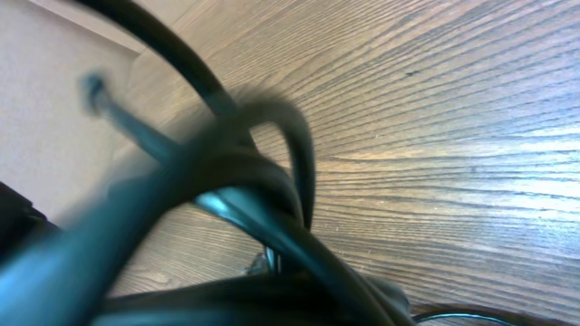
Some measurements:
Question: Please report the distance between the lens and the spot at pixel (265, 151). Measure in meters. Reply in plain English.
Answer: Its depth is about 0.354 metres.

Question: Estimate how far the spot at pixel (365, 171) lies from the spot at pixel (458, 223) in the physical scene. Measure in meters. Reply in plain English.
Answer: Close to 0.081 metres.

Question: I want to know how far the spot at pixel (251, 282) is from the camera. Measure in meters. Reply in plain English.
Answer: The spot at pixel (251, 282) sits about 0.070 metres away.

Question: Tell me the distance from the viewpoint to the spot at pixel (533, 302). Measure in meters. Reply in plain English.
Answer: I'd say 0.163 metres.

